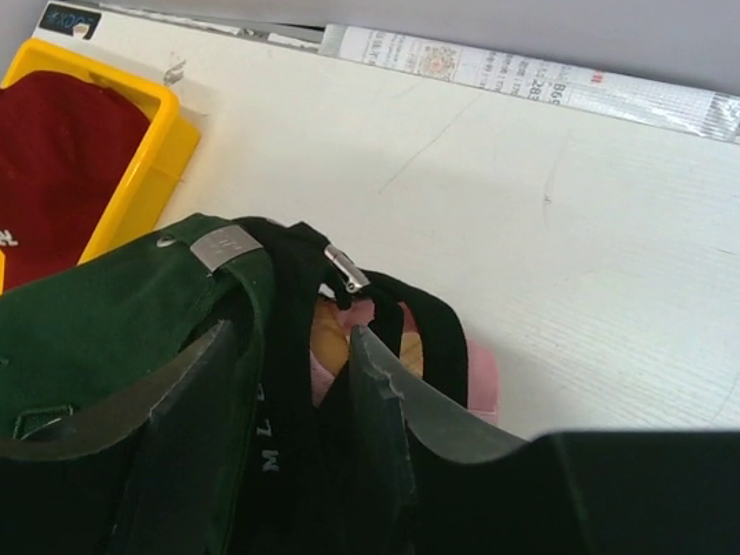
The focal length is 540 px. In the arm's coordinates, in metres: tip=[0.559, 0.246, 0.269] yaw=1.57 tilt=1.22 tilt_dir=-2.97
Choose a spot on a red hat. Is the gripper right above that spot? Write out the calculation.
Red hat: pixel (57, 137)
Where the gripper would land: (335, 353)
Gap right in the picture ≈ -0.319 m
Gap up in the picture ≈ 0.229 m
Picture right, in the arm's axes = (cos(yaw), sin(yaw)) = (cos(1.57), sin(1.57)) = (0.001, 1.000)
Picture up, in the arm's axes = (-sin(yaw), cos(yaw)) = (-1.000, 0.001)
Move = gap right × picture right + gap up × picture up = -0.319 × (0.001, 1.000) + 0.229 × (-1.000, 0.001) = (-0.229, -0.319) m
New position = tip + move = (0.559, 0.246) + (-0.229, -0.319) = (0.330, -0.073) m
Distance to move = √((-0.229)² + (-0.319)²) = 0.393 m
Lined up (within 0.02 m)? 0.393 ≥ 0.02, so no
